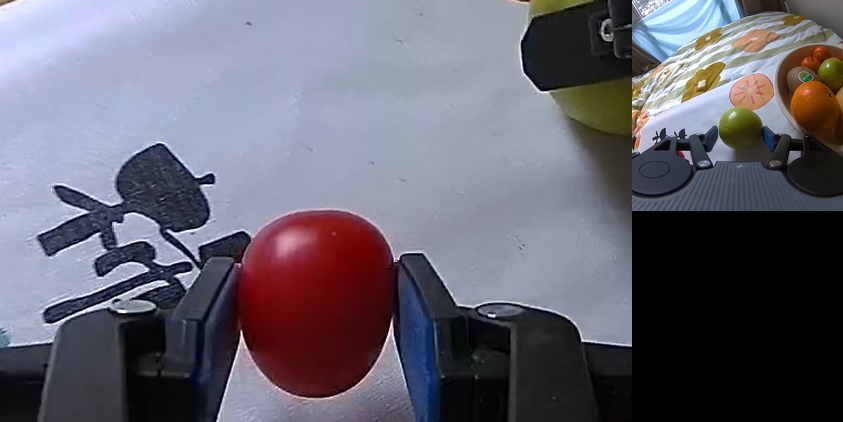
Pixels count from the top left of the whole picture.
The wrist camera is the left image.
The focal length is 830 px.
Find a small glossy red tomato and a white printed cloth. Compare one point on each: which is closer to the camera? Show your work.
Small glossy red tomato: pixel (315, 304), depth ≈ 13.4 cm
White printed cloth: pixel (335, 121), depth ≈ 22.2 cm
Comparison: 13.4 < 22.2
Closer: small glossy red tomato
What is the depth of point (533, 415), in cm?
7.9
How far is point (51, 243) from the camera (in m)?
0.19
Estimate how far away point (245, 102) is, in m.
0.23
